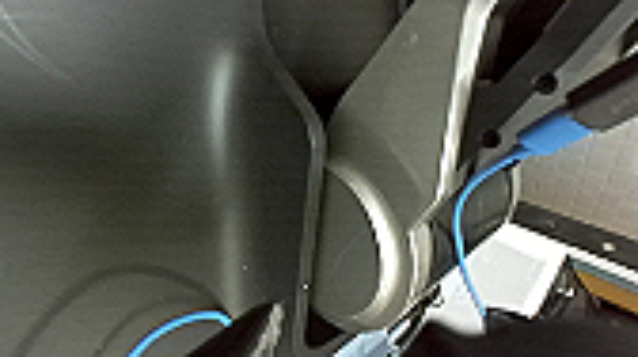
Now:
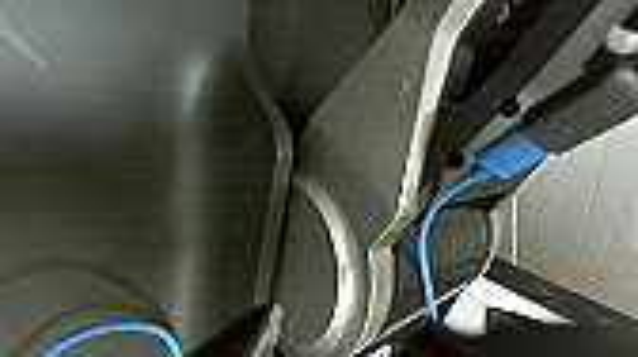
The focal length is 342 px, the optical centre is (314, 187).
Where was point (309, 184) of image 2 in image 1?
[342, 167]
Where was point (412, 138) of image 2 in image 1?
[447, 121]
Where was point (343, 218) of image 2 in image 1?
[381, 200]
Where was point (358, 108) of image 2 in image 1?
[389, 90]
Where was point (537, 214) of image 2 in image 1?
hidden
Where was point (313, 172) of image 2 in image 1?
[345, 156]
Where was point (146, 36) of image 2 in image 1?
[167, 37]
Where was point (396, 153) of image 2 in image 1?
[432, 136]
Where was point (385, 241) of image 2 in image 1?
[424, 220]
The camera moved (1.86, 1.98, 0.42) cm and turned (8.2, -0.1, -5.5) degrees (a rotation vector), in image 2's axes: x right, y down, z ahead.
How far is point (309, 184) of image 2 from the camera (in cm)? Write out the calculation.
Same point in image 1: (342, 167)
Lens distortion: small
Corrected for the turn = (342, 167) rotated by (-8.2, 0.1, 5.5) degrees = (342, 219)
Parallax in y = 219 - 184 = 35 px
Pixels from centre = 219 - 187 = 32 px
Depth = (focal length · move down - pixels from centre · move ahead) / parallax = (342 · 1.98 - 32 · 0.42) / 35 = (677.16 - 13.44) / 35 = 663.72 / 35 = 19.0 cm
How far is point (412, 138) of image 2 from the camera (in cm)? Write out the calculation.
Same point in image 1: (447, 121)
Lens distortion: small
Corrected for the turn = (447, 121) rotated by (-8.2, 0.1, 5.5) degrees = (449, 183)
Parallax in y = 183 - 138 = 45 px
Pixels from centre = 183 - 187 = -4 px
Depth = (focal length · move down - pixels from centre · move ahead) / parallax = (342 · 1.98 - (-4) · 0.42) / 45 = (677.16 - (-1.68)) / 45 = 678.84 / 45 = 15.1 cm
